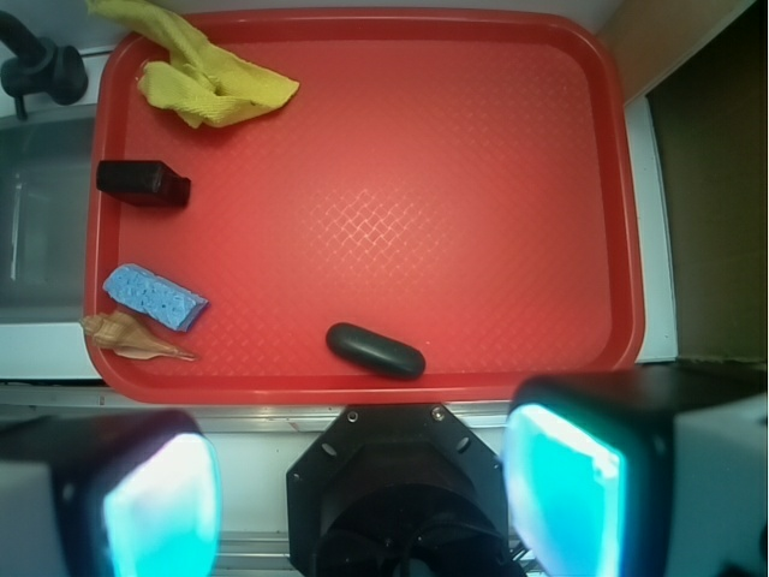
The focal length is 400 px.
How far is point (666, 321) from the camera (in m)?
0.300
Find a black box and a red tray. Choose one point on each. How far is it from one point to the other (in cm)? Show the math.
Black box: pixel (144, 183), depth ≈ 25.4 cm
Red tray: pixel (359, 391), depth ≈ 27.1 cm
Gap across the image ≈ 19.8 cm
Depth gap = 27.1 - 25.4 = 1.7 cm
Total distance = sqrt(gap across the image^2 + depth gap^2) = sqrt(19.8^2 + 1.7^2) = 19.9 cm
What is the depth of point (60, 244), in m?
0.313
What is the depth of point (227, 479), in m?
0.285
